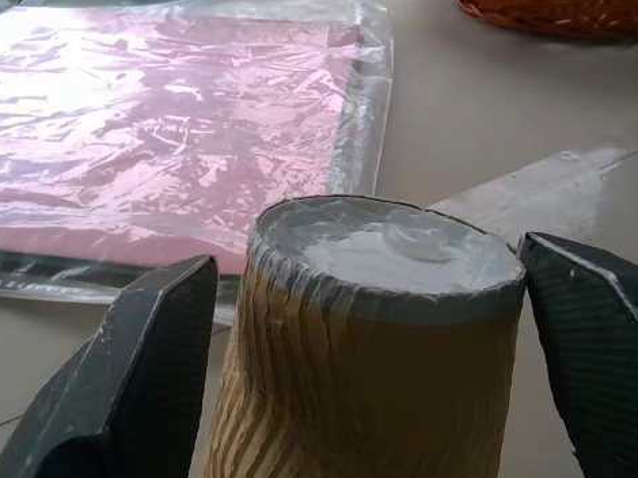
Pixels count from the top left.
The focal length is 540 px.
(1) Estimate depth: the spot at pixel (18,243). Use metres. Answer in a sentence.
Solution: Seen from the camera, the spot at pixel (18,243) lies at a depth of 0.205m.
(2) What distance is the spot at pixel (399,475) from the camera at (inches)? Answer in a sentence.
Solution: The camera is separated from the spot at pixel (399,475) by 3.4in.
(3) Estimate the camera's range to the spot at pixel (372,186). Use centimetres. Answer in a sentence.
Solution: From the viewpoint of this photo, the spot at pixel (372,186) is 25.3cm away.
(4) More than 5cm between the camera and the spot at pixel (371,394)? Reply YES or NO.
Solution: YES
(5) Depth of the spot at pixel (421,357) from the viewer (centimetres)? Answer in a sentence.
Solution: Looking through the camera, the spot at pixel (421,357) is about 8.1cm away.
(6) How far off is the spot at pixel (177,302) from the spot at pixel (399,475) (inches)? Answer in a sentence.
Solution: Measured in 3D, the distance from the spot at pixel (399,475) to the spot at pixel (177,302) is 1.8in.
